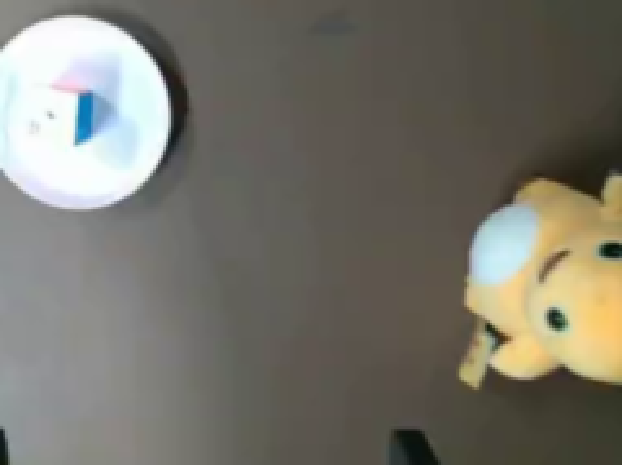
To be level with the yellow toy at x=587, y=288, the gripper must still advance 273 mm.
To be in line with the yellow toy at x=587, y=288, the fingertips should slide 241 mm right.
